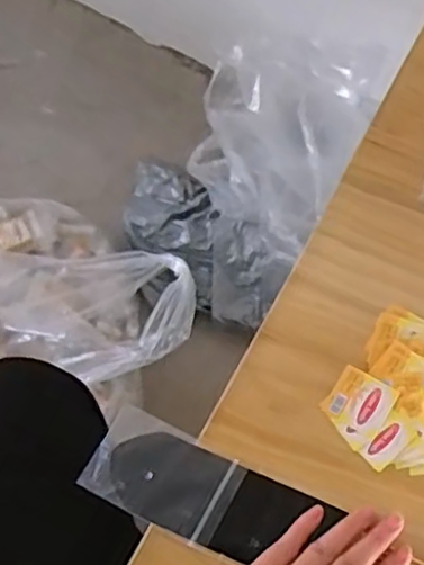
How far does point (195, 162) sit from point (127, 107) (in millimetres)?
182

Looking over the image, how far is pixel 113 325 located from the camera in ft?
3.218

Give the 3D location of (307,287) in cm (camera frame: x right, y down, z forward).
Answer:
(7.2, 0.5, 52.4)

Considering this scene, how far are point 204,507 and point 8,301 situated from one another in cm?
59.2

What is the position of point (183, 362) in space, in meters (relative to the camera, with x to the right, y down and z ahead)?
(-0.041, 0.123, 1.047)

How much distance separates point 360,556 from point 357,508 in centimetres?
3.8

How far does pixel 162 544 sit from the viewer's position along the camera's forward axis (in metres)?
0.455

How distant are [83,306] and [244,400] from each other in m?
0.481

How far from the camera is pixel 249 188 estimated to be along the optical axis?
99.1 centimetres

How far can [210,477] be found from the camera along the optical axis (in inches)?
18.33

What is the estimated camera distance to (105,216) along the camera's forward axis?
115.8cm

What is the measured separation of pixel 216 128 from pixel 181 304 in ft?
0.828

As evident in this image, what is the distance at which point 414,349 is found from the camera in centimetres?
49.2

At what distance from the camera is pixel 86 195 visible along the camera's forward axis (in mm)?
1173

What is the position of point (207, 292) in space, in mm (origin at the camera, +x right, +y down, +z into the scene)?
(-5, 18, 1038)

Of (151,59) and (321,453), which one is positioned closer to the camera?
(321,453)

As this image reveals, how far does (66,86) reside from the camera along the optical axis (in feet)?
4.160

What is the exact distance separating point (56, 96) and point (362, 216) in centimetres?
84.7

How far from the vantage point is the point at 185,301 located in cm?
82.4
